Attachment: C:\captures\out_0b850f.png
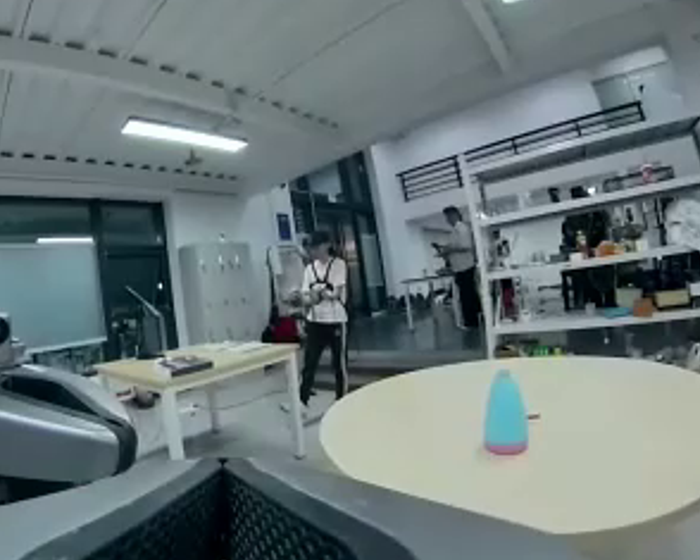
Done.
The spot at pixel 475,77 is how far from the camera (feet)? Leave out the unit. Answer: 10.7
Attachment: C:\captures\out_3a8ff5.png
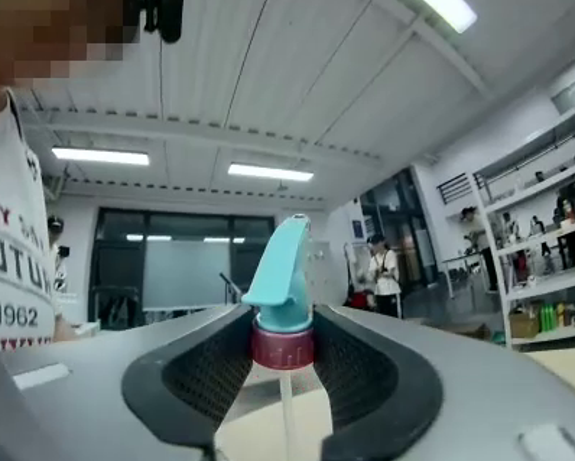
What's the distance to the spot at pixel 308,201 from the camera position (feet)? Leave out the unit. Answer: 15.9
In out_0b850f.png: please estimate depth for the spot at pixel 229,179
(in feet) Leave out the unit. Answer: 16.0
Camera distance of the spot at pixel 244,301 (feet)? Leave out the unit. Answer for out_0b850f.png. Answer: 14.6
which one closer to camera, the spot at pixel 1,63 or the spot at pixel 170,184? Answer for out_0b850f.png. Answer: spot at pixel 1,63
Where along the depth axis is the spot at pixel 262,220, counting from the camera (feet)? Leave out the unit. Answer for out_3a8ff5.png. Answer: 15.5
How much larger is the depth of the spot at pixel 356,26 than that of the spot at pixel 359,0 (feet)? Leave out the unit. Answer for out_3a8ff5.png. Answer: 0.7
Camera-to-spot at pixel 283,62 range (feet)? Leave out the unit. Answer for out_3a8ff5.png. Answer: 5.2
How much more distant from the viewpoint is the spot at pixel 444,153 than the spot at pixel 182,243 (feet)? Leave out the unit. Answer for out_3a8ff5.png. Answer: 7.9
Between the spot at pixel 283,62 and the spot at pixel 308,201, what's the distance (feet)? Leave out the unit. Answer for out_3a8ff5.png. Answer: 11.2
